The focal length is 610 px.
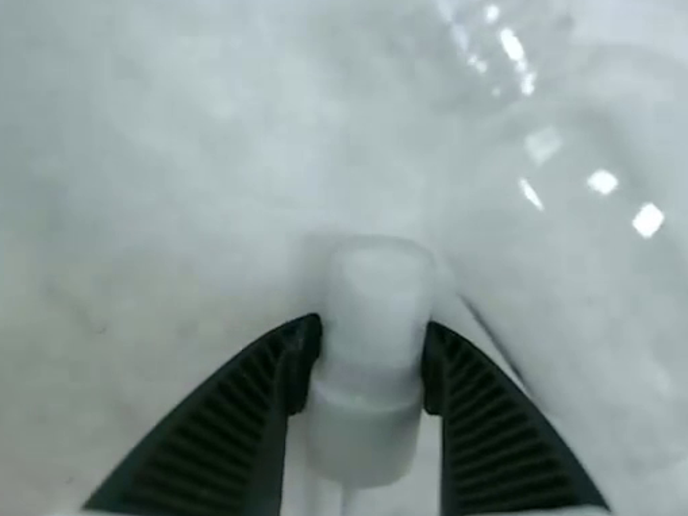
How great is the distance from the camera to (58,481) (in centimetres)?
14.5

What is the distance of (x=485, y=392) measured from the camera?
0.108m

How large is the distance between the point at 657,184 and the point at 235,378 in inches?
3.31

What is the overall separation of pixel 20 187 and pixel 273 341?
5.6 centimetres

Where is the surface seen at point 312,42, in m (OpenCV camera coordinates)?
(-0.005, -0.037, 0.106)

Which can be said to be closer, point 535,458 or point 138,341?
point 535,458

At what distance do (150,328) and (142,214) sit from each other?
25 mm

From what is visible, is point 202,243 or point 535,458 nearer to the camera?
point 535,458

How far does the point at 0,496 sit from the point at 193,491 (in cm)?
8.9

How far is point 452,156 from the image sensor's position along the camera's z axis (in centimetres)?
11.2

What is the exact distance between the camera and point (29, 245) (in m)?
0.125

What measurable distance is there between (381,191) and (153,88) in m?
0.044

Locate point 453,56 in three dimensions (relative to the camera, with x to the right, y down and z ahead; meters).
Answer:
(0.019, -0.035, 0.105)

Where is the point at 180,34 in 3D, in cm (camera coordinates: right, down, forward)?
(-2.7, -3.7, 10.5)

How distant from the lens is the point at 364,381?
0.410ft

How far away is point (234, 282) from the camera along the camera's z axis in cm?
12.4

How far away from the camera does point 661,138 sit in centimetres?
10.5

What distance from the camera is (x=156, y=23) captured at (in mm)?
105

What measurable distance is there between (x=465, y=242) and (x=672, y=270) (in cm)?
4.0

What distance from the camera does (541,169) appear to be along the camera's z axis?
0.361 ft

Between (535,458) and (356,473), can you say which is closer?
(535,458)
